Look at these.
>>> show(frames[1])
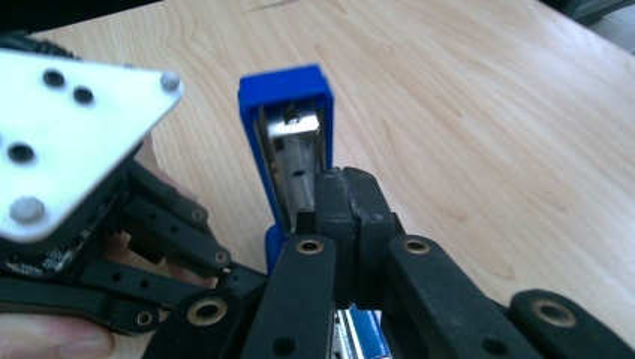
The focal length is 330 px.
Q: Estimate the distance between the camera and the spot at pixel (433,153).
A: roughly 24.0 centimeters
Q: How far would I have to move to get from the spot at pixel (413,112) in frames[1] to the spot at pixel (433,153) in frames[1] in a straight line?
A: roughly 4.3 centimeters
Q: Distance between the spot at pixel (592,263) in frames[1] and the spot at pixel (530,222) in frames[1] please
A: roughly 3.8 centimeters
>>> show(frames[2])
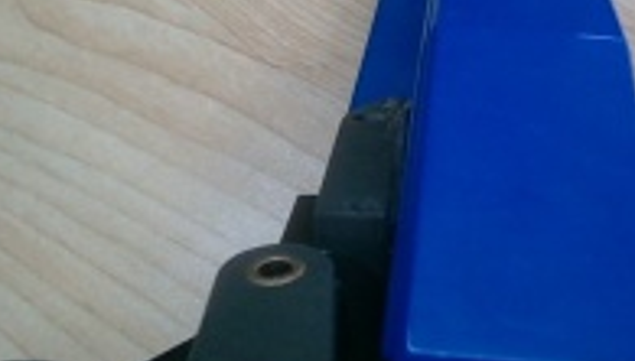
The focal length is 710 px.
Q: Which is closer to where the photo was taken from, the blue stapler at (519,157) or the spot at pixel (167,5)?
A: the blue stapler at (519,157)
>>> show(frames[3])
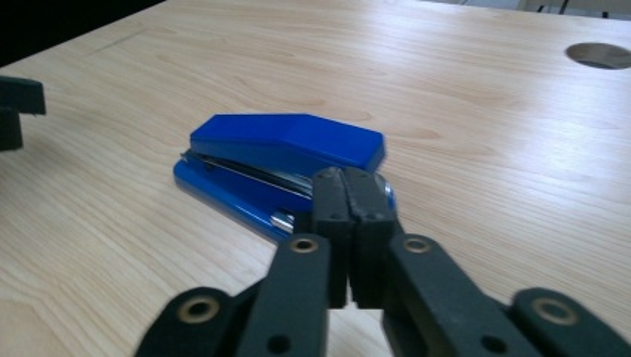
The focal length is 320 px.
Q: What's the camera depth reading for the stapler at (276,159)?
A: roughly 15.2 centimeters
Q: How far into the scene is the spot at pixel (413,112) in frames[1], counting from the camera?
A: roughly 26.4 centimeters
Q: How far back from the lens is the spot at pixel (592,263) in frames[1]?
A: roughly 19.1 centimeters
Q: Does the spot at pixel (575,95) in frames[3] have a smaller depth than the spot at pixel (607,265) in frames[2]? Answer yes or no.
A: no
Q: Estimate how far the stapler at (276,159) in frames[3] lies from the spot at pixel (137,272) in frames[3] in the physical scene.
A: roughly 9.3 centimeters
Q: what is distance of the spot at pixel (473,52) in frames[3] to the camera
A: roughly 29.5 centimeters
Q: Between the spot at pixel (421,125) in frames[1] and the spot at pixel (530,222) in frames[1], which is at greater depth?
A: the spot at pixel (421,125) in frames[1]
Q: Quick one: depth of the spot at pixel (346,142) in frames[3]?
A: roughly 13.6 centimeters
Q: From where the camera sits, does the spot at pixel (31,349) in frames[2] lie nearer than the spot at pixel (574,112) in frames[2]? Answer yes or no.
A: no
